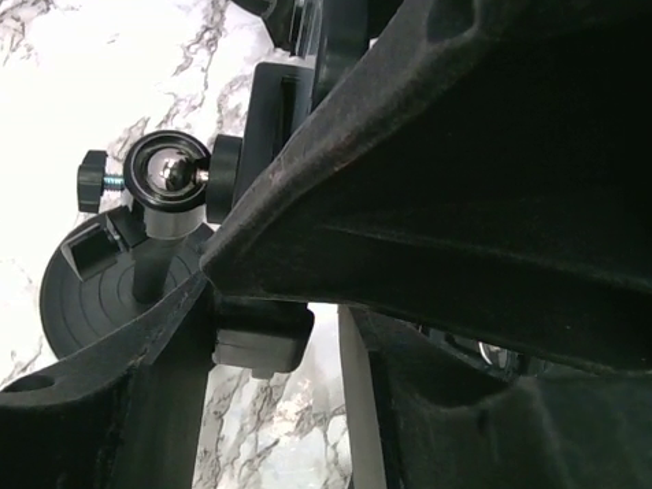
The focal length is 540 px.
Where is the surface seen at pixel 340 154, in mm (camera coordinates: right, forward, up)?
(2, 64, 11)

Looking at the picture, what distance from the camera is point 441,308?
91 mm

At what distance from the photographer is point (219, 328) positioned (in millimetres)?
124

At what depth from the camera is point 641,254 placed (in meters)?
0.066

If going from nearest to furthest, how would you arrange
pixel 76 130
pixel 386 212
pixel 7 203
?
pixel 386 212
pixel 7 203
pixel 76 130

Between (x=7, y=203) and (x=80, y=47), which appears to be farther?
(x=80, y=47)

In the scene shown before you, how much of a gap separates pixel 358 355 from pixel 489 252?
1.31 inches

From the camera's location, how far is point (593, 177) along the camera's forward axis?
0.066 m

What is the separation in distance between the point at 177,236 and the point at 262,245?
3.07 inches

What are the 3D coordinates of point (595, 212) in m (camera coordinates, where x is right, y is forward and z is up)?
(0.034, 0.069, 0.004)

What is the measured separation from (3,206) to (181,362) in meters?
0.259

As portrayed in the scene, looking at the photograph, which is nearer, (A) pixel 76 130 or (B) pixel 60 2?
(A) pixel 76 130

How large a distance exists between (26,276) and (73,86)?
0.131 m

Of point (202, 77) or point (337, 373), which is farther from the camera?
point (202, 77)

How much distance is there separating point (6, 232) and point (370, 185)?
293mm

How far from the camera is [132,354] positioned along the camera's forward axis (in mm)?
89

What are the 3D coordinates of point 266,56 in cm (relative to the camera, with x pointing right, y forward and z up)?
(-4.6, 40.1, 14.3)

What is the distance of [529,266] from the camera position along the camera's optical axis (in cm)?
7.2

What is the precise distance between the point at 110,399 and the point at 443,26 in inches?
2.28

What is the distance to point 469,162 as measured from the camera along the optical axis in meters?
0.066

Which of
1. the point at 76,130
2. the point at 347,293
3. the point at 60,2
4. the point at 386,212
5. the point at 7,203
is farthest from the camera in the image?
the point at 60,2

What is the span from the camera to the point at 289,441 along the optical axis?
0.312 m

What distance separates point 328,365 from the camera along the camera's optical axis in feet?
1.102
